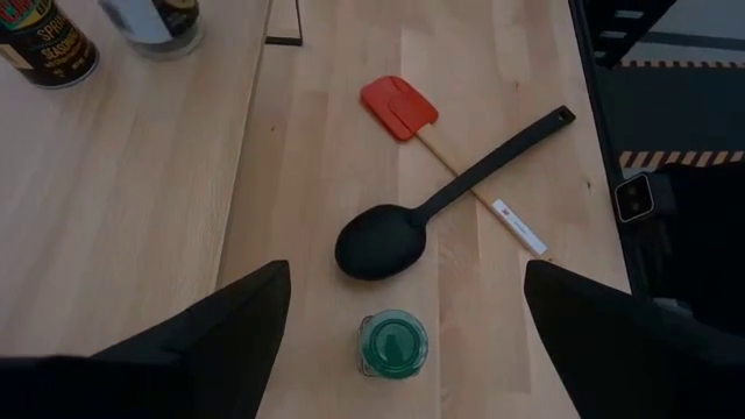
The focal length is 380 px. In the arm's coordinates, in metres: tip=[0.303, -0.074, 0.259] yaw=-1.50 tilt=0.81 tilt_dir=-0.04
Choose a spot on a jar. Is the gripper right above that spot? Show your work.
Jar: pixel (394, 342)
Spot straight below the gripper: (366, 344)
Error right in the picture ≈ 0.019 m
Error up in the picture ≈ 0.001 m
Picture right, in the arm's axes = (cos(yaw), sin(yaw)) = (cos(-1.50), sin(-1.50)) = (0.071, -0.997)
Picture up, in the arm's axes = (-sin(yaw), cos(yaw)) = (0.997, 0.071)
Move = error right × picture right + error up × picture up = 0.019 × (0.071, -0.997) + 0.001 × (0.997, 0.071) = (0.002, -0.019) m
New position = tip + move = (0.303, -0.074) + (0.002, -0.019) = (0.305, -0.093) m
Distance to move = √(0.002² + (-0.019)²) = 0.019 m
Lined up (within 0.02 m)? 0.019 < 0.02, so yes
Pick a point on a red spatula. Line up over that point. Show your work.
Red spatula: pixel (399, 107)
Spot straight below the gripper: (366, 344)
Error right in the picture ≈ 0.045 m
Error up in the picture ≈ 0.277 m
Picture right, in the arm's axes = (cos(yaw), sin(yaw)) = (cos(-1.50), sin(-1.50)) = (0.071, -0.997)
Picture up, in the arm's axes = (-sin(yaw), cos(yaw)) = (0.997, 0.071)
Move = error right × picture right + error up × picture up = 0.045 × (0.071, -0.997) + 0.277 × (0.997, 0.071) = (0.279, -0.025) m
New position = tip + move = (0.303, -0.074) + (0.279, -0.025) = (0.582, -0.099) m
Distance to move = √(0.279² + (-0.025)²) = 0.280 m
Lined up before moving (within 0.02 m)? 0.280 ≥ 0.02, so no
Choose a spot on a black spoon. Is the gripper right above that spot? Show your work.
Black spoon: pixel (378, 243)
Spot straight below the gripper: (366, 344)
Error right in the picture ≈ 0.017 m
Error up in the picture ≈ 0.100 m
Picture right, in the arm's axes = (cos(yaw), sin(yaw)) = (cos(-1.50), sin(-1.50)) = (0.071, -0.997)
Picture up, in the arm's axes = (-sin(yaw), cos(yaw)) = (0.997, 0.071)
Move = error right × picture right + error up × picture up = 0.017 × (0.071, -0.997) + 0.100 × (0.997, 0.071) = (0.101, -0.010) m
New position = tip + move = (0.303, -0.074) + (0.101, -0.010) = (0.404, -0.084) m
Distance to move = √(0.101² + (-0.010)²) = 0.101 m
Lined up (within 0.02 m)? 0.101 ≥ 0.02, so no
